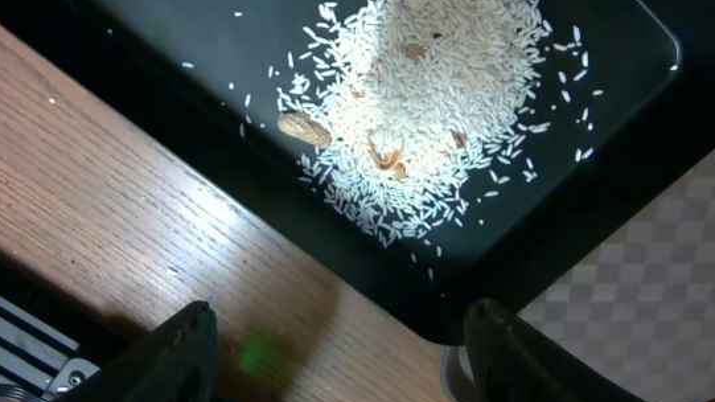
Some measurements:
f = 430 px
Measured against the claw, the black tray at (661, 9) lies right.
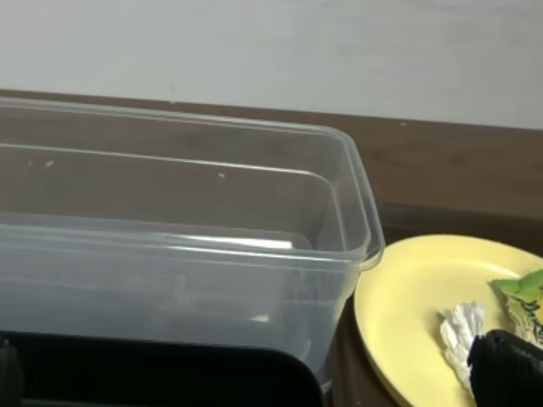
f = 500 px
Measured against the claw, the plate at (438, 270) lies right.
